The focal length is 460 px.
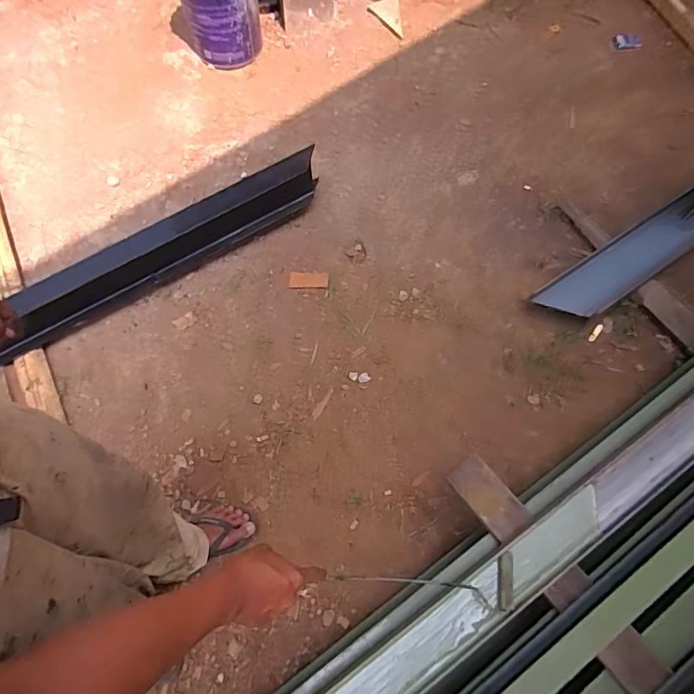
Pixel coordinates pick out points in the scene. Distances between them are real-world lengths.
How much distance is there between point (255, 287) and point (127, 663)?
1159mm

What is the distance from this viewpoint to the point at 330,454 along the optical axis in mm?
1252

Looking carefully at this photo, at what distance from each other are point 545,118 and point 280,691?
1984mm

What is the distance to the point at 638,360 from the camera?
4.420 feet

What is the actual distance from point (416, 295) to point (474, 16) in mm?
1419

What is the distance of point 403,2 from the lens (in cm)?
201.2

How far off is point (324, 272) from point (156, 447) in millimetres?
712

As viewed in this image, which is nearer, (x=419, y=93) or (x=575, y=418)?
(x=575, y=418)

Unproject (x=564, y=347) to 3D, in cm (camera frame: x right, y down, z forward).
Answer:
(64.3, 0.3, 136.6)

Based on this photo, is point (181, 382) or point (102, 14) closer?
point (181, 382)

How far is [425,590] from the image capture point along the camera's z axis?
95.5 centimetres

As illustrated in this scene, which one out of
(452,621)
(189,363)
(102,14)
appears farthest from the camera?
(102,14)

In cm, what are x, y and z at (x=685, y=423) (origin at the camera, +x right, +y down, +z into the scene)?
(74.4, 16.9, 101.7)

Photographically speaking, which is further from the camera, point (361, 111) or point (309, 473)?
point (361, 111)

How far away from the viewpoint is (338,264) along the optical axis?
1485 mm

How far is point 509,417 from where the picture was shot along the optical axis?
4.171ft

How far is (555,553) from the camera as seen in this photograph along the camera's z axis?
93.2 cm

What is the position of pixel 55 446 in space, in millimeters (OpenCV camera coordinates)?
(-398, 135, 630)

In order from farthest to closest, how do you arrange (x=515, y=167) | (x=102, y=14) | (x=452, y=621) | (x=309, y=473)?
(x=102, y=14), (x=515, y=167), (x=309, y=473), (x=452, y=621)

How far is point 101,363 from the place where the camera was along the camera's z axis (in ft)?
4.494

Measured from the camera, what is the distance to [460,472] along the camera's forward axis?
1.013m

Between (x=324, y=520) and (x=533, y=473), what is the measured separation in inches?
21.96

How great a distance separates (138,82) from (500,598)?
7.074 feet
